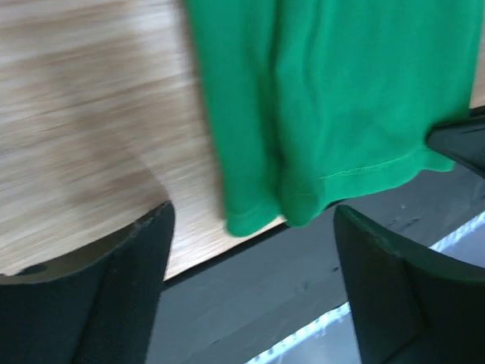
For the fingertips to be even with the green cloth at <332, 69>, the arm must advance 5.0 centimetres.
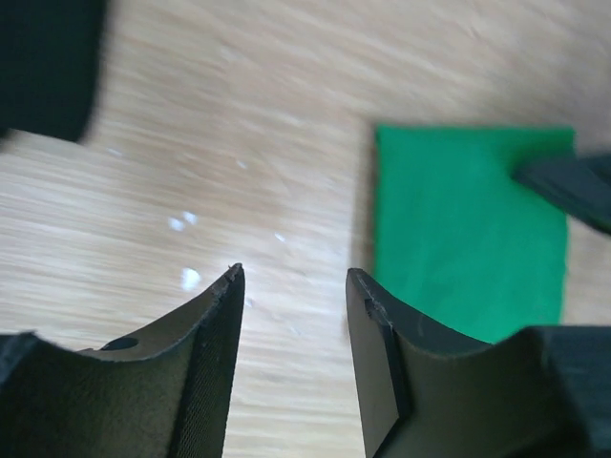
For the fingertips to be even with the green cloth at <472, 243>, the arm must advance 9.5 centimetres.
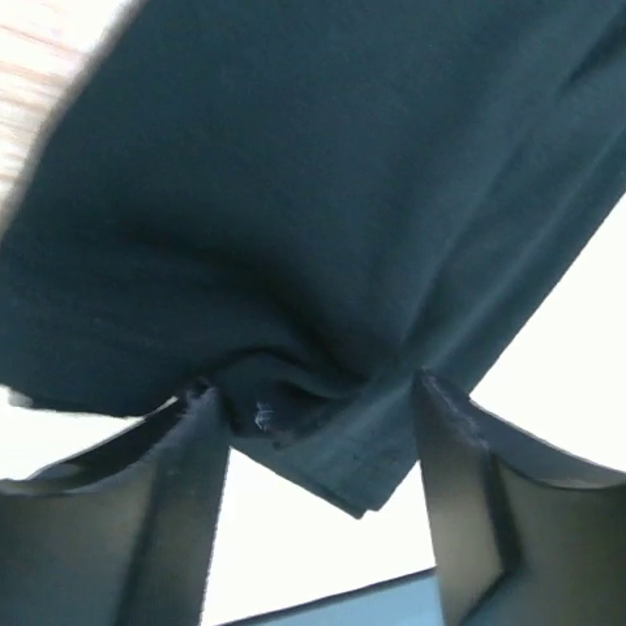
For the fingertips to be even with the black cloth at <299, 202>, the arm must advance 2.8 centimetres.
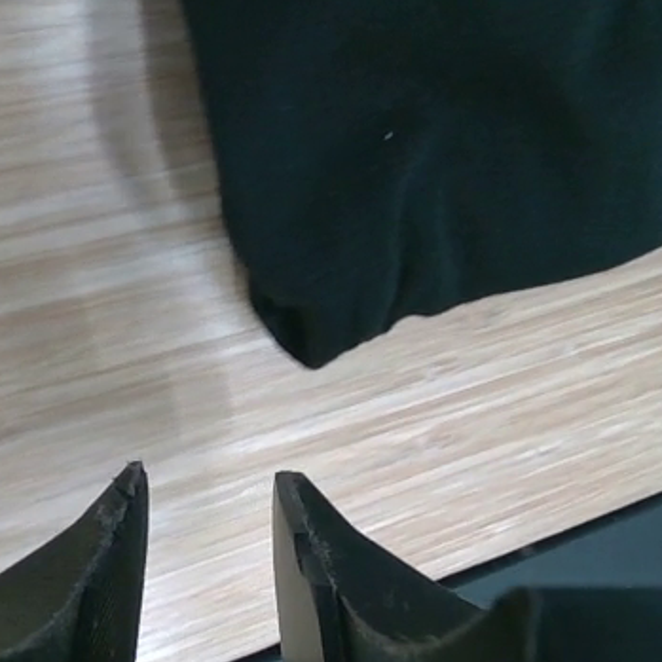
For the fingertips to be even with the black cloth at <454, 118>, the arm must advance 6.8 centimetres.
